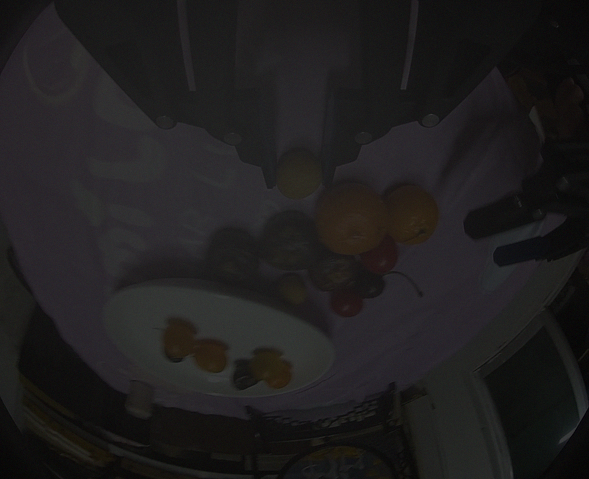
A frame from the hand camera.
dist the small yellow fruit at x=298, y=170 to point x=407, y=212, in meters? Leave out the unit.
0.069
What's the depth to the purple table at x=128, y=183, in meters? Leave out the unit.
0.120
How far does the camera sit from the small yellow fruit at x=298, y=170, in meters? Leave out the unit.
0.110
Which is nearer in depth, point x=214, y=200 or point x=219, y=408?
point x=214, y=200
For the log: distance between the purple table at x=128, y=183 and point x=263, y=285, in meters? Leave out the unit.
0.132
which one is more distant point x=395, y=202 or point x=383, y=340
point x=383, y=340
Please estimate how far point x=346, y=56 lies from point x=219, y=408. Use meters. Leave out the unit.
0.705
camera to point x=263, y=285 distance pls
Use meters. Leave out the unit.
0.183
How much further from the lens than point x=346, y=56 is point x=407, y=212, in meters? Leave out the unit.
0.033
